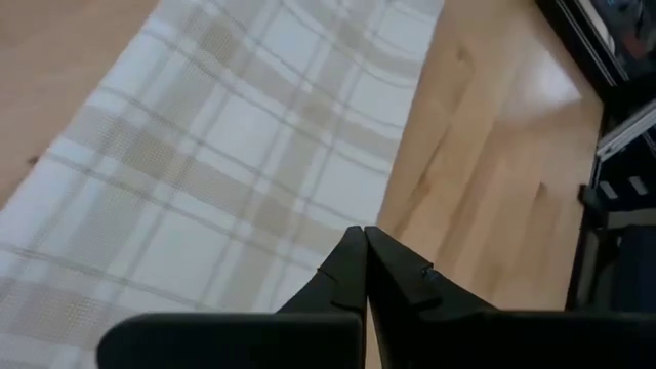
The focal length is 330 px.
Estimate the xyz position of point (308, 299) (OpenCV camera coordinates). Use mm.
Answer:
(-4, 20, 61)

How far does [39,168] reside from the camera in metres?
0.153

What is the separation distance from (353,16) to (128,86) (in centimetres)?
18.0

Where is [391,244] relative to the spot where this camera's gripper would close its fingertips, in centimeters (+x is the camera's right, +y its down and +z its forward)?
(0.6, -0.4, -2.2)

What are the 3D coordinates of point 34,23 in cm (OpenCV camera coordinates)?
(-14.6, -8.1, 16.2)

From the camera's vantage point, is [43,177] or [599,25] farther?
[599,25]

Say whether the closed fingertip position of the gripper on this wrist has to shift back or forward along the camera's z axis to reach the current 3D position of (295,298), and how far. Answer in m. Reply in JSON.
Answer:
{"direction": "back", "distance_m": 0.047}

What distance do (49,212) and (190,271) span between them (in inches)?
2.70

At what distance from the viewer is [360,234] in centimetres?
9.6

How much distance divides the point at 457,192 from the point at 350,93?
133 mm

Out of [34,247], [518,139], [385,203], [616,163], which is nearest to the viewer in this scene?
[34,247]

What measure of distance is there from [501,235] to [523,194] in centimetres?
6.4

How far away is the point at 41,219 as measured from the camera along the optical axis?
5.90 inches

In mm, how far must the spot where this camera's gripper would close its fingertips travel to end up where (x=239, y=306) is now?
109

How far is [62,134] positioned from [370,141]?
0.619 ft

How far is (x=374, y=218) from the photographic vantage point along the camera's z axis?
245mm

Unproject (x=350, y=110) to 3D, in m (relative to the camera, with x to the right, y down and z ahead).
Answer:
(0.015, -0.059, 0.252)

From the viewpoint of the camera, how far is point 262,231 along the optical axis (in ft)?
0.660

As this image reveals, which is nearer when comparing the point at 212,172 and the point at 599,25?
the point at 212,172

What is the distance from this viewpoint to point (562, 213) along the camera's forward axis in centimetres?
38.9

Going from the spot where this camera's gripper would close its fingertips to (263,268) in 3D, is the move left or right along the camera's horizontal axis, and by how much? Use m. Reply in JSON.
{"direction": "left", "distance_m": 0.050}

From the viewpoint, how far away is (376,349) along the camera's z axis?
8.90 inches

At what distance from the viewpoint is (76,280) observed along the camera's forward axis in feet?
0.499

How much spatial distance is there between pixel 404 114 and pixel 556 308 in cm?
26.7

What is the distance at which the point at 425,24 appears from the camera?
12.59 inches

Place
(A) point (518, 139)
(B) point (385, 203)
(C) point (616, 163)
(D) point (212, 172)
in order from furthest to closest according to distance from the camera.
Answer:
(C) point (616, 163)
(A) point (518, 139)
(B) point (385, 203)
(D) point (212, 172)

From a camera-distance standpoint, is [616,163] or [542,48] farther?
[616,163]
